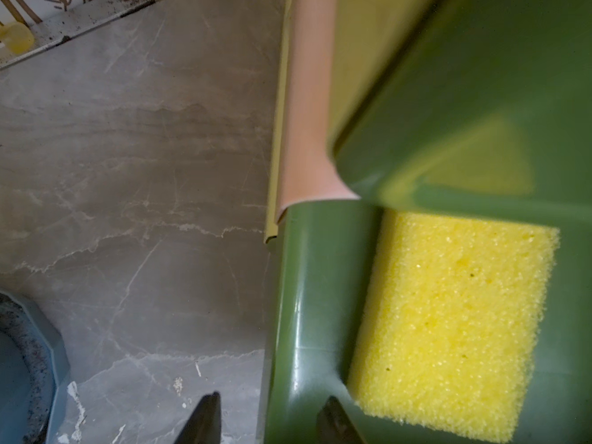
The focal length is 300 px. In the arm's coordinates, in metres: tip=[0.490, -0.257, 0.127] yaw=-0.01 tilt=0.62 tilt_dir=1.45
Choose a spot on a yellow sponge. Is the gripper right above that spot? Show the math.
Yellow sponge: at (441, 366)
Going straight down, the gripper lands at: (251, 346)
Gap right in the image ≈ 0.076 m
Gap up in the image ≈ 0.008 m, after correcting for the viewing angle (in raw pixels, the point is below the landing spot)
Image right, in the arm's axes = (cos(yaw), sin(yaw)) = (cos(-0.01), sin(-0.01)) = (1.000, -0.010)
Image up, in the arm's axes = (-sin(yaw), cos(yaw)) = (0.010, 1.000)
Move = gap right × image right + gap up × image up = 0.076 × (1.000, -0.010) + 0.008 × (0.010, 1.000) = (0.076, 0.007) m
Target = tip + move = (0.490, -0.257) + (0.076, 0.007) = (0.566, -0.250) m
Length of the move = √(0.076² + 0.007²) = 0.076 m
Lined up (within 0.02 m)? 0.076 ≥ 0.02, so no
